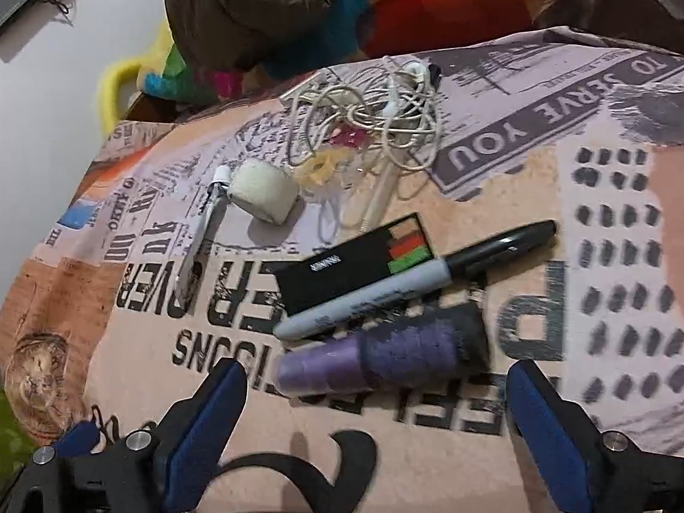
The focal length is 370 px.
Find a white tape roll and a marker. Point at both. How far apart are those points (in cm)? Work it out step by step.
White tape roll: at (262, 189), depth ≈ 18.5 cm
Marker: at (511, 243), depth ≈ 13.9 cm
Offset in the image plane ≈ 11.7 cm
Depth offset = 18.5 − 13.9 = 4.6 cm
Distance = √(offset in the image plane² + depth offset²) = √(11.7² + 4.6²) = 12.6 cm
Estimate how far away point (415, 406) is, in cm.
13.6
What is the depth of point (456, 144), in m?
0.186
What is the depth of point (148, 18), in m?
0.979
